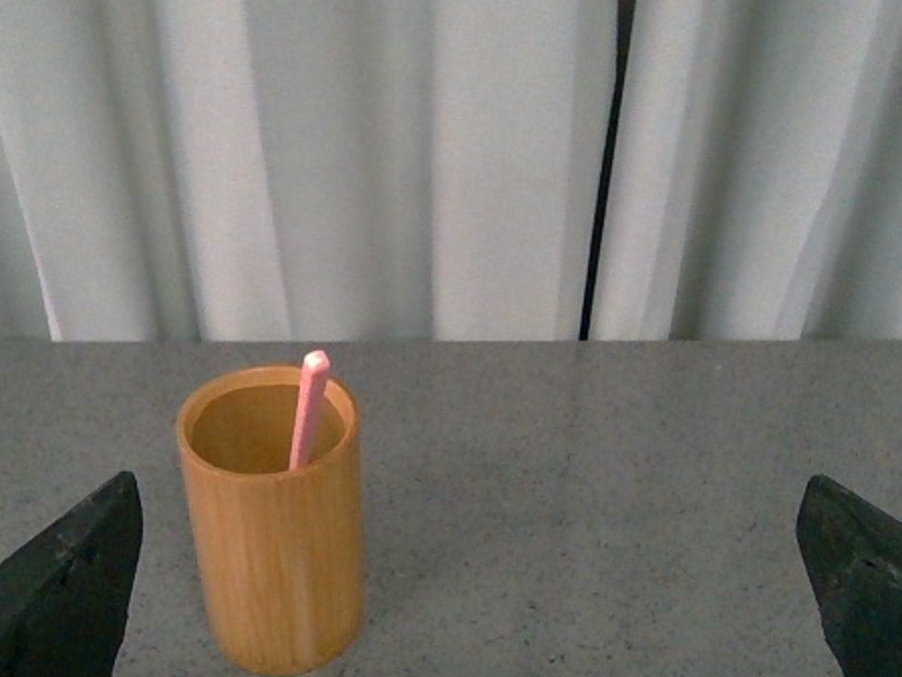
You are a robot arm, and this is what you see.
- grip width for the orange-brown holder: 76 millimetres
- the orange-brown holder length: 151 millimetres
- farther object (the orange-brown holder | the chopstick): the orange-brown holder
